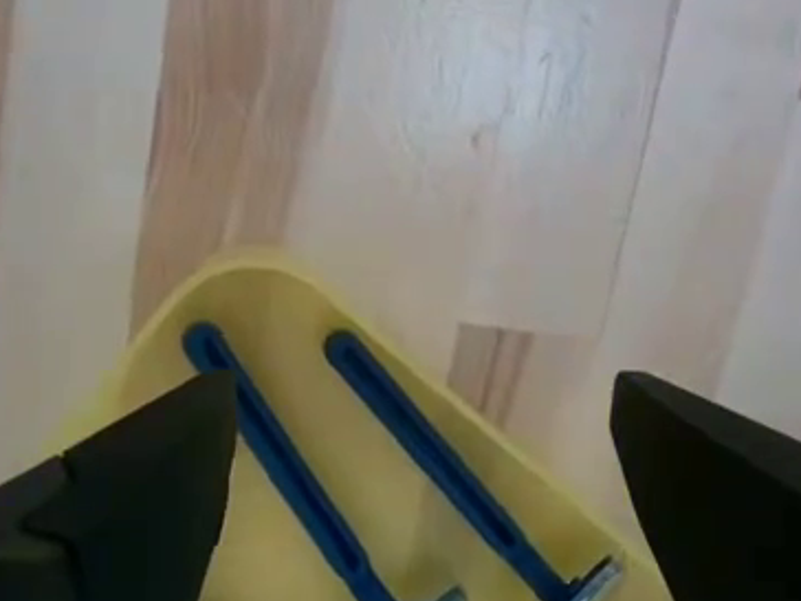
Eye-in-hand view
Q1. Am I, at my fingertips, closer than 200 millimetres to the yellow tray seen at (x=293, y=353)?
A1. yep

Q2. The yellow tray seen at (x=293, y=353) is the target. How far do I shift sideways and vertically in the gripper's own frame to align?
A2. 29 millimetres left; 34 millimetres down

